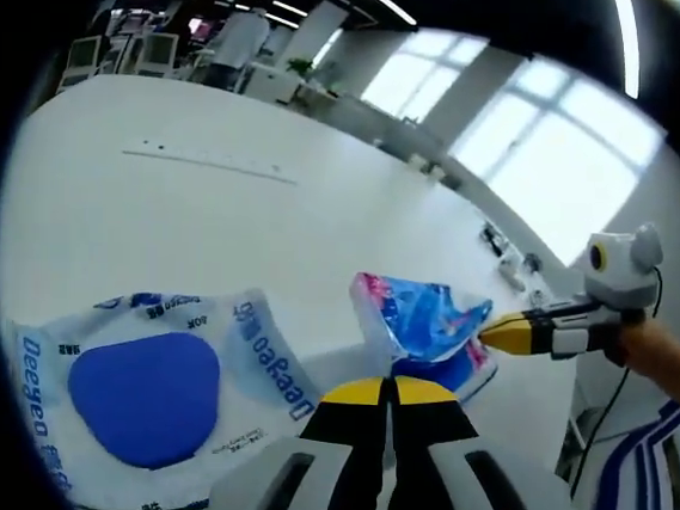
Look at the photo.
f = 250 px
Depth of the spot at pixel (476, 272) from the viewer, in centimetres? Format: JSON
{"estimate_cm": 51.9}
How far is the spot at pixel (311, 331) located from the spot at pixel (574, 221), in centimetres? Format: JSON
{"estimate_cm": 225.6}
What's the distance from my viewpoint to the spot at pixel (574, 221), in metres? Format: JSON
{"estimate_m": 1.381}
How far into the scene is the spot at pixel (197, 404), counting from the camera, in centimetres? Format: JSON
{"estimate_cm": 10.7}
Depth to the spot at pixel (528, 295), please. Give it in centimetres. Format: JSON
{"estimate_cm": 67.3}
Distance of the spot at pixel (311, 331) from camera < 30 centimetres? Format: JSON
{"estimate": true}
